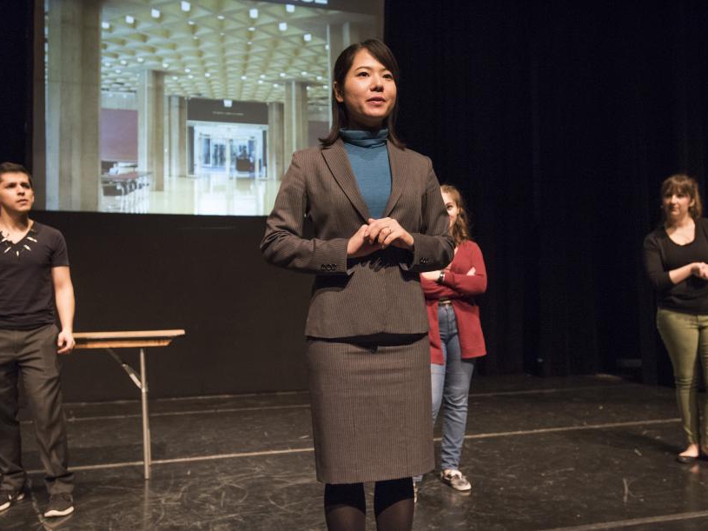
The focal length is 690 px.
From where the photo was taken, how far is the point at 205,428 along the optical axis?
14.5 feet

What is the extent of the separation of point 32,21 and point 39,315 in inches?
122

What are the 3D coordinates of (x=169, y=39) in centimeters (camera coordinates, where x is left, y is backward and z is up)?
(139, -523, 170)

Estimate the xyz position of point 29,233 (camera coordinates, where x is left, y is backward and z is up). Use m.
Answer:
(1.39, -2.99, 0.14)

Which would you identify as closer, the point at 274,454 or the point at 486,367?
the point at 274,454

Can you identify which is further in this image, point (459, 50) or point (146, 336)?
point (459, 50)

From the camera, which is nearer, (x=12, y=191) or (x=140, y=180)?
(x=12, y=191)

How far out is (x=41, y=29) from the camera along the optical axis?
508 cm

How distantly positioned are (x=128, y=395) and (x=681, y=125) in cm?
502

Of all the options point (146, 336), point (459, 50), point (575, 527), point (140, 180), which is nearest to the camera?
point (575, 527)

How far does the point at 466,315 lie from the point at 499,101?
392cm

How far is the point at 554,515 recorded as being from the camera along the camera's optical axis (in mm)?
2738

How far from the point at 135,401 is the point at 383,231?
4.46 m

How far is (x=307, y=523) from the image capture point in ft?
8.85

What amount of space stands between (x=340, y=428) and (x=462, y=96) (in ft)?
17.1

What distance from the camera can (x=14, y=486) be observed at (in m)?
3.01

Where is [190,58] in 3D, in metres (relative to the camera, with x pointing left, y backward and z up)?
(1.23, -5.25, 1.56)

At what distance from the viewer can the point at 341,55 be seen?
154 centimetres

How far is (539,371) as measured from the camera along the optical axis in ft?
21.3

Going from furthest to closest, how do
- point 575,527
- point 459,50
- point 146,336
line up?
point 459,50 → point 146,336 → point 575,527

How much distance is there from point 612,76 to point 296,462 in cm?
490

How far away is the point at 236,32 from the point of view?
537cm

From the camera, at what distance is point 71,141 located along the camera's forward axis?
508 centimetres
